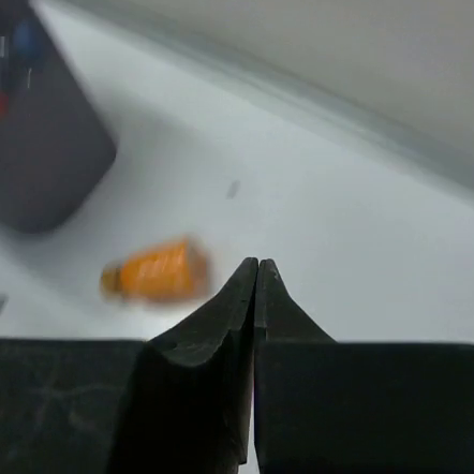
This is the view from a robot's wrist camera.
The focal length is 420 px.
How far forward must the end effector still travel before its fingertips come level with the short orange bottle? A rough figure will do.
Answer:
0.17 m
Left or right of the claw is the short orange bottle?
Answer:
Left
